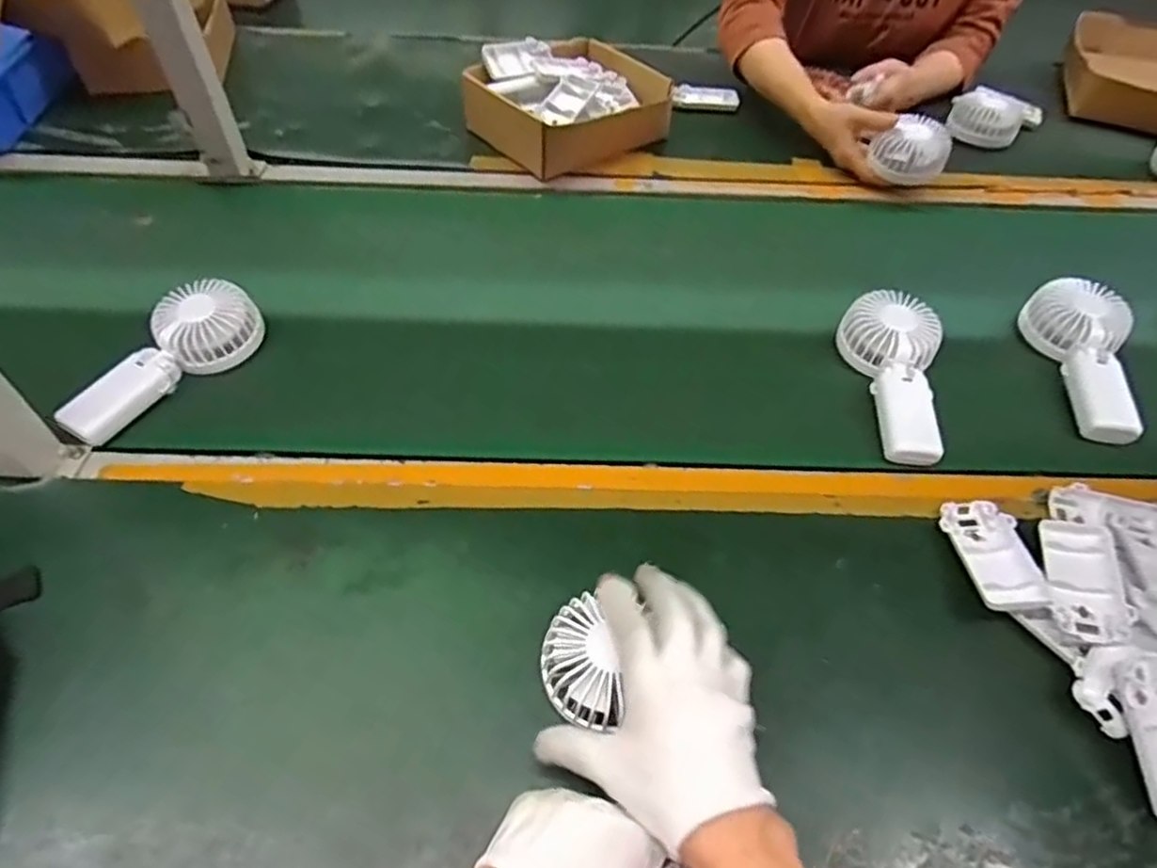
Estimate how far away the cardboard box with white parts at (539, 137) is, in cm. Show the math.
Edge pixels: (469, 131), (668, 77)
True span ≈ 26.6 cm
Span in pixels = sqrt((668 - 469)^2 + (131 - 77)^2) = 206 px
Focal length ≈ 690 px
Distance = focal length * true span / span in pixels = 690 * 26.6 / 206 = 89.1 cm
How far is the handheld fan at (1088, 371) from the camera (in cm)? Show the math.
Edge pixels: (1047, 282), (1138, 439)
True span ≈ 16.8 cm
Span in pixels = sqrt((1138 - 1047)^2 + (439 - 282)^2) = 181 px
Distance = focal length * true span / span in pixels = 690 * 16.8 / 181 = 64.0 cm
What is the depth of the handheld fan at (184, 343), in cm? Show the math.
Edge pixels: (54, 421), (255, 303)
True span ≈ 20.5 cm
Span in pixels = sqrt((255 - 54)^2 + (421 - 303)^2) = 233 px
Distance = focal length * true span / span in pixels = 690 * 20.5 / 233 = 60.7 cm
